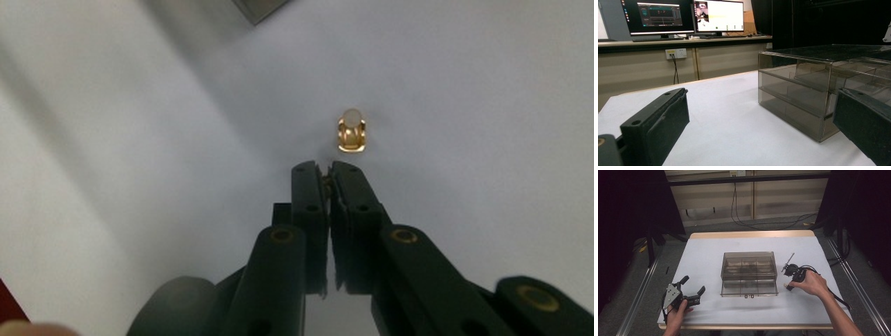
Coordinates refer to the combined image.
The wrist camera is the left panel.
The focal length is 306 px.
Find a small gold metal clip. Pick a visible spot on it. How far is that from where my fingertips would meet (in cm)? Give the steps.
Where the fingertips would meet: pixel (320, 185), depth ~ 11.2 cm
Small gold metal clip: pixel (350, 133), depth ~ 10.7 cm
Ahead = object depth - fingertip depth = 10.7 - 11.2 = -0.5 cm
Right of the fingertips ~ 1.0 cm
Down from the fingertips ~ -1.8 cm
Straight-line distance = sqrt(ahead**2 + right**2 + down**2) = sqrt((-0.5)**2 + 1.0**2 + (-1.8)**2) = 2.1 cm
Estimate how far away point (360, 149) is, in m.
0.106
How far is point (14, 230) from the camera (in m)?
0.139
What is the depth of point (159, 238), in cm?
12.9
